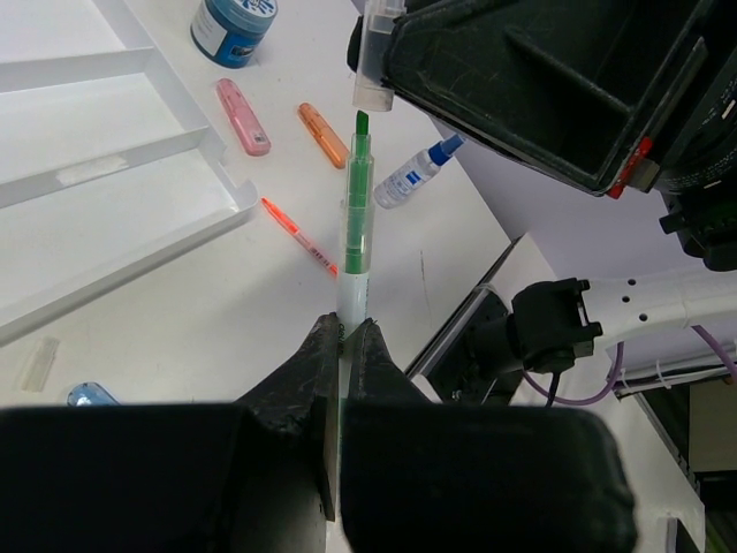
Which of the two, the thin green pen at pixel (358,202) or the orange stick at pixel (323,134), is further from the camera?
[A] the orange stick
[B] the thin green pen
[A] the orange stick

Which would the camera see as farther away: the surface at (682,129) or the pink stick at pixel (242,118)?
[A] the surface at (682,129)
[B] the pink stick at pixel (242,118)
[B] the pink stick at pixel (242,118)

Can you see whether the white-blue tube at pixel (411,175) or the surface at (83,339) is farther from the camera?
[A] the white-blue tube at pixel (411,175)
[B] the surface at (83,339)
[A] the white-blue tube at pixel (411,175)

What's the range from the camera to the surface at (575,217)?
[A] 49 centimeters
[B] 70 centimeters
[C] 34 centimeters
[B] 70 centimeters

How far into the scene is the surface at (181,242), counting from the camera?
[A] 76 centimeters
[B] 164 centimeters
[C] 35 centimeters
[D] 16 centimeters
[C] 35 centimeters

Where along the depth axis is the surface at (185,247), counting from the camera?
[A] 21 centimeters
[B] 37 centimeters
[B] 37 centimeters

